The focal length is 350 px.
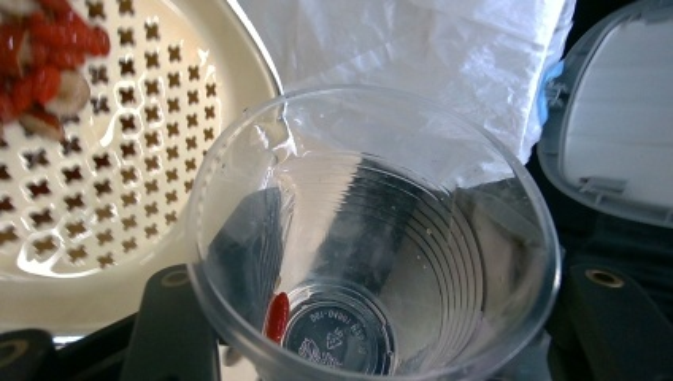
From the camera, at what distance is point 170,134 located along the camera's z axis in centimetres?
16.1

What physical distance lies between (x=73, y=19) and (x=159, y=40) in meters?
0.031

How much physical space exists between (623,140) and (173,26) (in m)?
0.329

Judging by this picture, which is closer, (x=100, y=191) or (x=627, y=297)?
(x=627, y=297)

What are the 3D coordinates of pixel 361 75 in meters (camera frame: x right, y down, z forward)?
(0.015, -0.065, 0.194)

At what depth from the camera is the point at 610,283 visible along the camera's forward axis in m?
0.068

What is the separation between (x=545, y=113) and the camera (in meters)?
0.302

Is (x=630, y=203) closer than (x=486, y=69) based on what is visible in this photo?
No

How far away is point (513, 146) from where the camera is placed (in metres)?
0.191

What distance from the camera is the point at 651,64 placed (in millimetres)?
278

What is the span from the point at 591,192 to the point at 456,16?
211 mm

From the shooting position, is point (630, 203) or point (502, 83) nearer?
point (502, 83)

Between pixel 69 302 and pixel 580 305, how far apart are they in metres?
0.170

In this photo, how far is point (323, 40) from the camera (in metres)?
0.193

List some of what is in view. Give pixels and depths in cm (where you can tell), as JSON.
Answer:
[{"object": "lid", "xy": [611, 143], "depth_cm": 27.9}, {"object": "strainer", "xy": [119, 173], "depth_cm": 14.6}, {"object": "clear plastic cup", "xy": [373, 238]}]

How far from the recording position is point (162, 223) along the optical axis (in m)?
0.171

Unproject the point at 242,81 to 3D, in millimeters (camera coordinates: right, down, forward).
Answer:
(-47, -56, 175)

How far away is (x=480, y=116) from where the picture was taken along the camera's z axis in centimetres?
17.4
